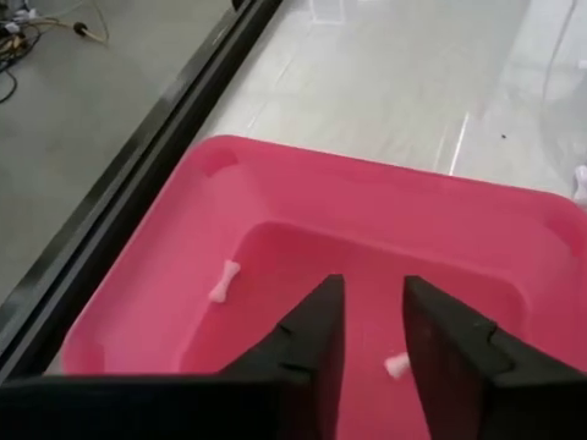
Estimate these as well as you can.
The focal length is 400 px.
### To get my fingers lined up with the pink plastic bin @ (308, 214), which way and how far do I move sideways, in cm? Just the number. Positive means right.
-2.8

### gripper to the white bone @ (217, 295): go left or go right?
left

### How far ahead along the tool axis is the pink plastic bin from the TCP, in cm? Just the number.
11.8

### What vertical correction in the tool frame aligns the tool tip with the white bone @ (217, 295), in cm? Just the number. Use signs: + is up.
-5.8

